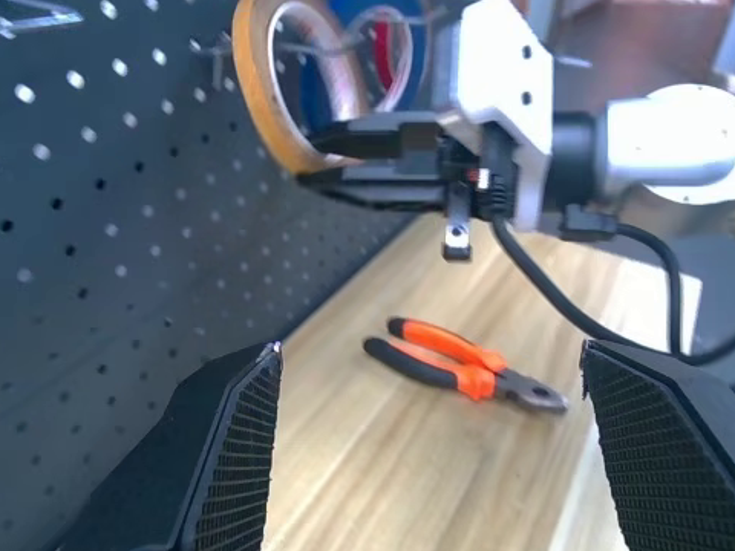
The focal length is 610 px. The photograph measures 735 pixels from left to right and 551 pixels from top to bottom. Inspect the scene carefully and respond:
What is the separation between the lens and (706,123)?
0.263m

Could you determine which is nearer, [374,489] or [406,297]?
[374,489]

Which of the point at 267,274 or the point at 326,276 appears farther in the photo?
the point at 326,276

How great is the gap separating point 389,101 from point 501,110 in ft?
0.714

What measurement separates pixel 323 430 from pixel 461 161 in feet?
0.685

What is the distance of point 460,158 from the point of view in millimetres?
284

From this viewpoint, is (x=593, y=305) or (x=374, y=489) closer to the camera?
(x=374, y=489)

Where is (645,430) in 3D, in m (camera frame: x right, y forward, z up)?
(0.038, 0.080, -0.021)

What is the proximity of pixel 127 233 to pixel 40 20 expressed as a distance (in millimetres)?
101

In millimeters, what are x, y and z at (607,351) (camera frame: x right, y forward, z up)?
(39, 97, -12)

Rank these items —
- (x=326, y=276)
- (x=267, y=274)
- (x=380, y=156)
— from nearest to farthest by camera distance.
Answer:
1. (x=380, y=156)
2. (x=267, y=274)
3. (x=326, y=276)

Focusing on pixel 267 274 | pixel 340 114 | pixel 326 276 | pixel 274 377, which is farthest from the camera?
pixel 326 276

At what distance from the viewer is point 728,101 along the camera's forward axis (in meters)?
0.265

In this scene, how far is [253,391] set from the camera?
0.281 feet

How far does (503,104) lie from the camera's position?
0.234 meters

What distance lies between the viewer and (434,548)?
13.08 inches

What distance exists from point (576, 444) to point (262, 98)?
0.297 meters

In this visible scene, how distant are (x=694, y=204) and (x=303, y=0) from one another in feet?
0.682

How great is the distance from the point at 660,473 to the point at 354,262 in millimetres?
483

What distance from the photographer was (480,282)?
55.6 centimetres

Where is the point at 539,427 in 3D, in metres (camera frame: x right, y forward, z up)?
(0.119, 0.411, -0.106)

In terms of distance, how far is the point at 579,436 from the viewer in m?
0.406

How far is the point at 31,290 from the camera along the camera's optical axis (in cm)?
26.3
